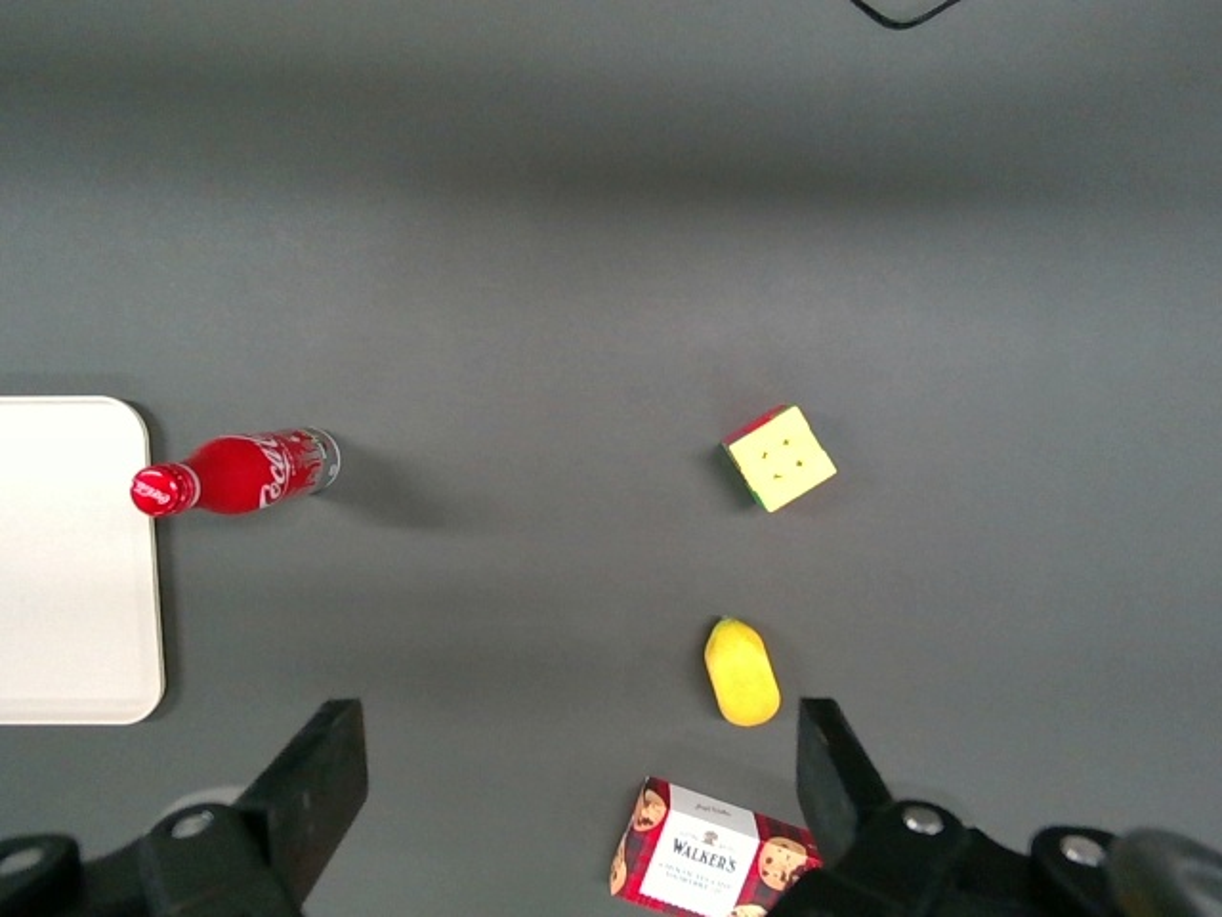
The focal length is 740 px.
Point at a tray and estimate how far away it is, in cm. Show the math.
Location: (75, 558)
Edge pixels: (83, 396), (83, 725)
Apparent size = 725 - 396 = 329 px
True size ≈ 27.3 cm
Distance from the camera = focal length · true size / apparent size = 740 · 27.3 / 329 = 61.4 cm
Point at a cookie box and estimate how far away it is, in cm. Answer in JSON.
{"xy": [722, 860], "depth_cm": 56.6}
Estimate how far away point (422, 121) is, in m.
0.567
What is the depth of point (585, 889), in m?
0.623
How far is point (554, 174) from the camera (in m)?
0.571
